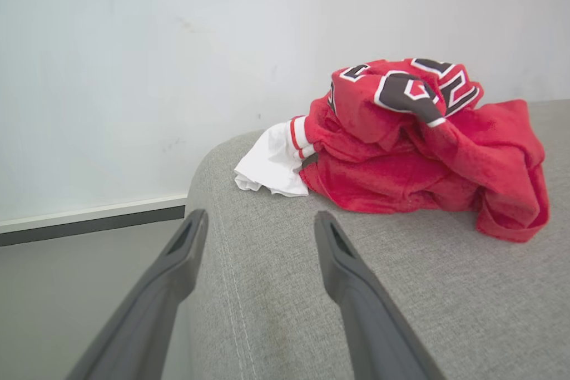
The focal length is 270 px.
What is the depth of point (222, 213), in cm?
24.2
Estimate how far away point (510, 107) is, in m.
0.16
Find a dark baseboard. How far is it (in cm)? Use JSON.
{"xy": [43, 232], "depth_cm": 60.9}
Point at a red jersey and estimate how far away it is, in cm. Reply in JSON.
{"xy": [409, 147], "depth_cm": 17.5}
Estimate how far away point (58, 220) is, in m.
0.59
